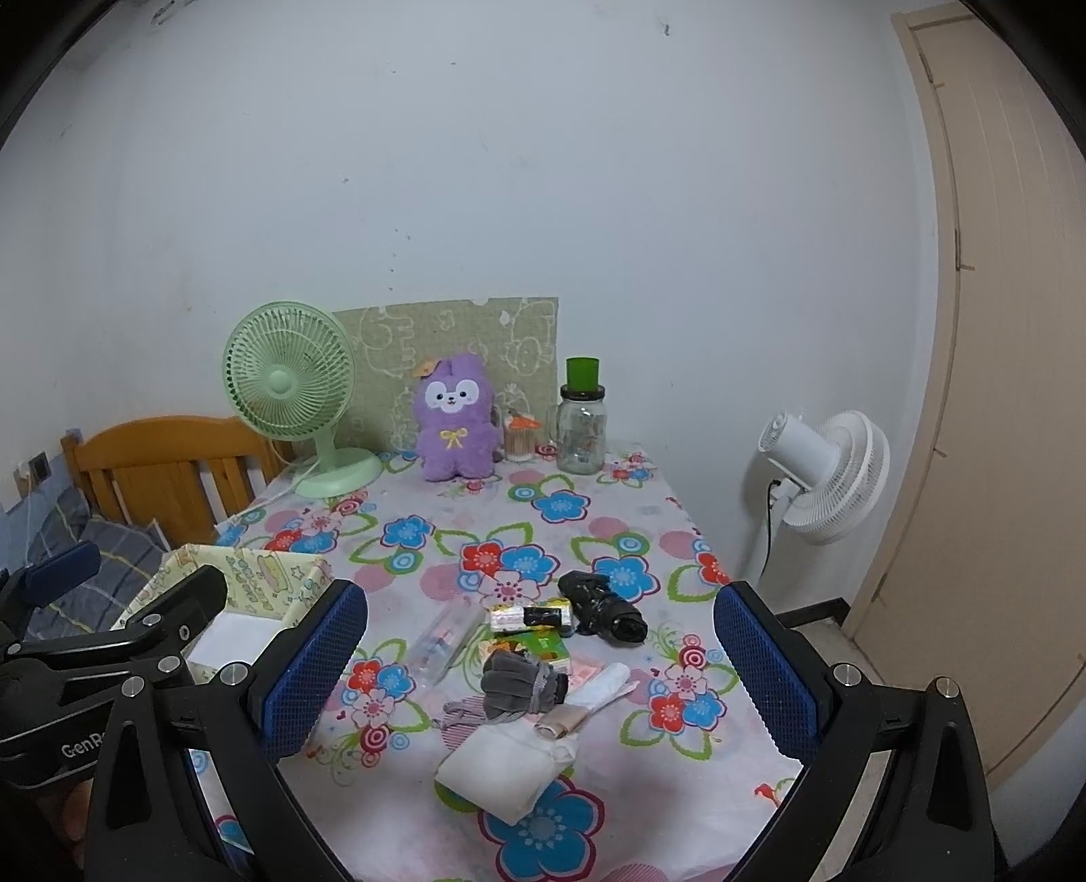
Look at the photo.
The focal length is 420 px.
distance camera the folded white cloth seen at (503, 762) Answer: 23.7 centimeters
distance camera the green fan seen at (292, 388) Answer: 50.8 centimeters
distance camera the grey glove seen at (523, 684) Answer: 27.1 centimeters
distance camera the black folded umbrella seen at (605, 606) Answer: 37.5 centimeters
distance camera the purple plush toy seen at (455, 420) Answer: 66.4 centimeters
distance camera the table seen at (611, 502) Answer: 60.9 centimeters
